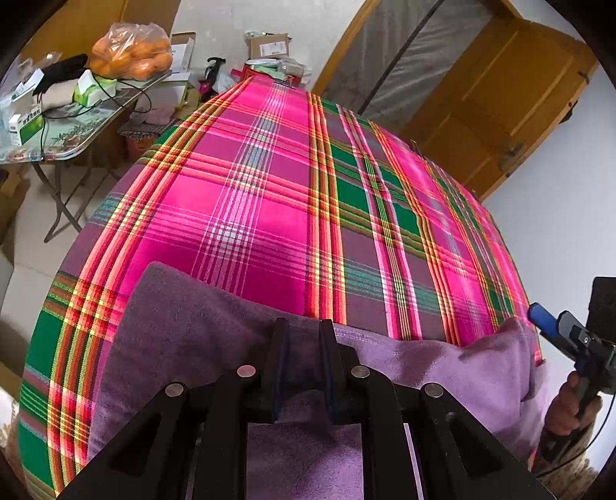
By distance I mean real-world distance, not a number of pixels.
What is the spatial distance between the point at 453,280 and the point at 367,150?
22.3cm

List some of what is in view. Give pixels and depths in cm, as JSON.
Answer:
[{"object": "bright pink-and-green plaid bedsheet", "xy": [292, 200], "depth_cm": 19.3}]

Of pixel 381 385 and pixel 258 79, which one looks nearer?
pixel 381 385

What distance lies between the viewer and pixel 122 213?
0.121m

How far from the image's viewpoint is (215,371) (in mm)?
105

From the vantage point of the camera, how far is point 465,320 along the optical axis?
21.6 centimetres

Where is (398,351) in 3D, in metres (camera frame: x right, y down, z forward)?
(0.057, 0.054, 0.132)

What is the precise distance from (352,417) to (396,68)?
191.7 centimetres

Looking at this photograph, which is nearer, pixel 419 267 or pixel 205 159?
pixel 205 159

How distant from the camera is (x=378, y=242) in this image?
0.213 meters

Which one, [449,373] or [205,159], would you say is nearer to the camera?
[449,373]

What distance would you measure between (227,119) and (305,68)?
42.86 inches

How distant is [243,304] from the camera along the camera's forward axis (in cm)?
12.8

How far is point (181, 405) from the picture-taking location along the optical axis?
0.200ft

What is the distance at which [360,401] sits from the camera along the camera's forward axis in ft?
0.232

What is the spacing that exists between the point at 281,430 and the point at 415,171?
0.437m

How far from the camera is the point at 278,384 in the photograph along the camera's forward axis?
0.253ft

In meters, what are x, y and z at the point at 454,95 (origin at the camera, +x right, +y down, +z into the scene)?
(0.984, -1.121, 1.043)
